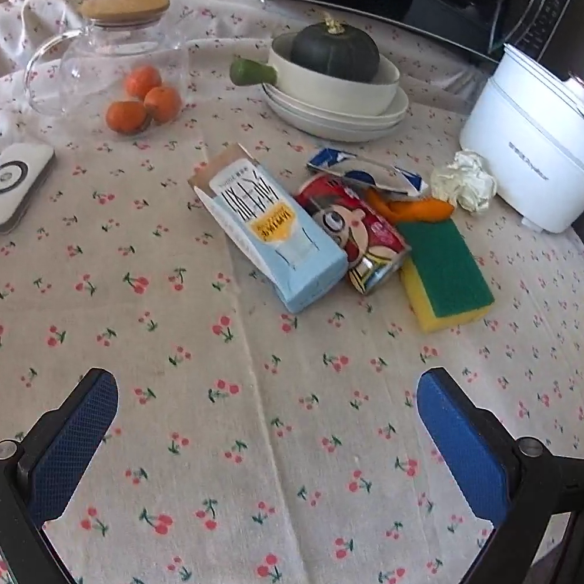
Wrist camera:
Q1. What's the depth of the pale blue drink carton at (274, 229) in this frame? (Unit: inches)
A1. Roughly 9.1 in

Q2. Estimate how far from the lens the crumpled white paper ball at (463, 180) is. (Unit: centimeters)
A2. Roughly 34.5 cm

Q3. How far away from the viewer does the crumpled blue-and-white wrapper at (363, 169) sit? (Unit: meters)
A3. Roughly 0.283 m

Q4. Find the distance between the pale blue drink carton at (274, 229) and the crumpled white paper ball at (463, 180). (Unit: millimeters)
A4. Roughly 248 mm

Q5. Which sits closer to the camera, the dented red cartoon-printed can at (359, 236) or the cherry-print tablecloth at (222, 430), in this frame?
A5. The cherry-print tablecloth

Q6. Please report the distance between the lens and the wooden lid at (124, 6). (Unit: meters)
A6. Roughly 0.239 m

